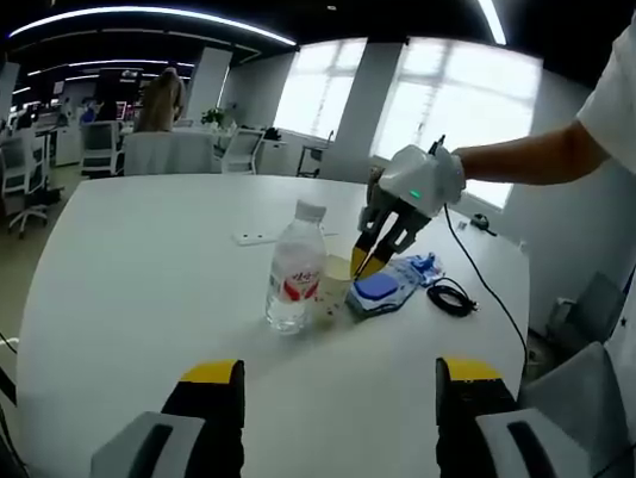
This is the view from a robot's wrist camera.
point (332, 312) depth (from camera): 14 in
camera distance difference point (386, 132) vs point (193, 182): 81 in
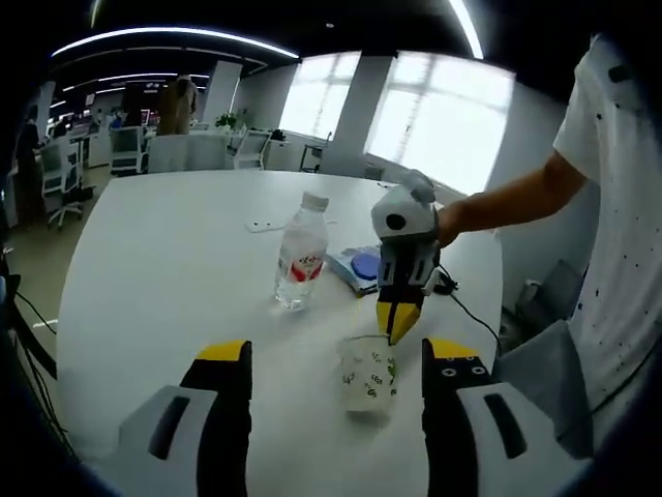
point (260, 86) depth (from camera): 175 in
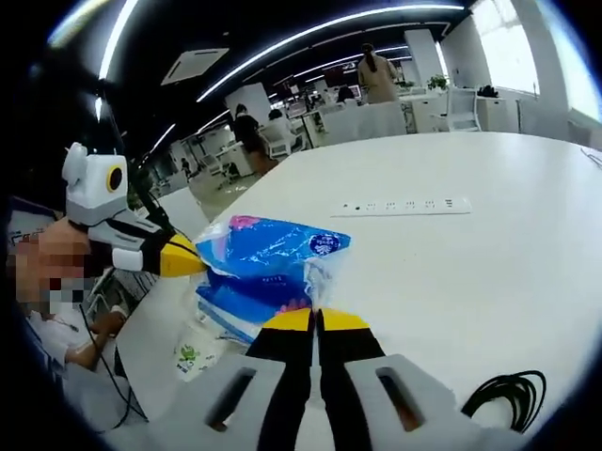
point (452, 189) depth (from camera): 14 in
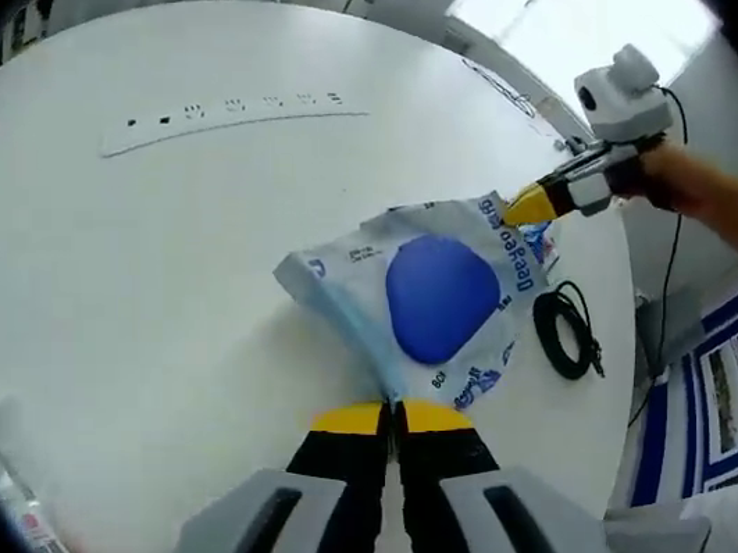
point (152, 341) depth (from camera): 5 in
